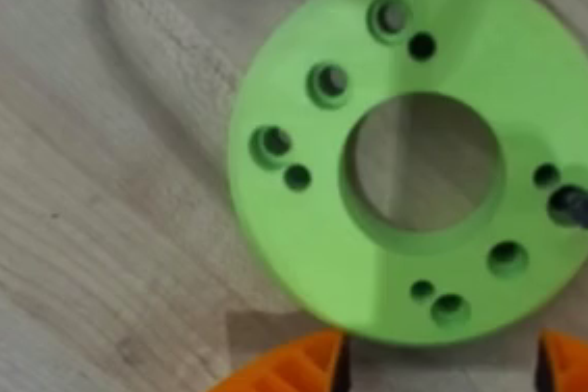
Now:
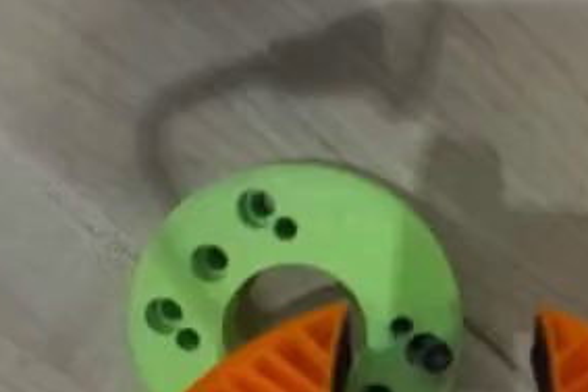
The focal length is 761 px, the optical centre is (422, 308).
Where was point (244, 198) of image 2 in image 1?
[374, 4]
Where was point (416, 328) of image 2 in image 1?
[562, 178]
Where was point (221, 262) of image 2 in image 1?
[341, 85]
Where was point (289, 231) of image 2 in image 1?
[426, 50]
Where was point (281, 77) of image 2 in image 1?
out of view
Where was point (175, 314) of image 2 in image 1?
[283, 147]
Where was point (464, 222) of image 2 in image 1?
out of view
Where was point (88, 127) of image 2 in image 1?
out of view
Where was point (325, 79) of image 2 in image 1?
out of view
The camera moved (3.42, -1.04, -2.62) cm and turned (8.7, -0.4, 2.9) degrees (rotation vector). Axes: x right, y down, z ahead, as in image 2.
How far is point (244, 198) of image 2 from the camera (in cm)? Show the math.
In image 1: (374, 4)
Lens distortion: small
Corrected for the turn = (374, 4) rotated by (-8.7, 0.4, -2.9) degrees = (370, 134)
Disparity in x = 370 − 244 = 126 px
Pixels from centre = 370 − 422 = -52 px
Depth = (focal length × move right − pixels from centre × move ahead) ÷ disparity = (761 × 3.42 − (-52) × (-2.62)) ÷ 126 = (2602.62 − 136.24) ÷ 126 = 2466.38 ÷ 126 = 19.6 cm
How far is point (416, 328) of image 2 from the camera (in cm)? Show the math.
In image 1: (562, 178)
Lens distortion: small
Corrected for the turn = (562, 178) rotated by (-8.7, 0.4, -2.9) degrees = (562, 288)
Disparity in x = 562 − 416 = 146 px
Pixels from centre = 562 − 422 = 140 px
Depth = (focal length × move right − pixels from centre × move ahead) ÷ disparity = (761 × 3.42 − 140 × (-2.62)) ÷ 146 = (2602.62 − (-366.8)) ÷ 146 = 2969.42 ÷ 146 = 20.3 cm
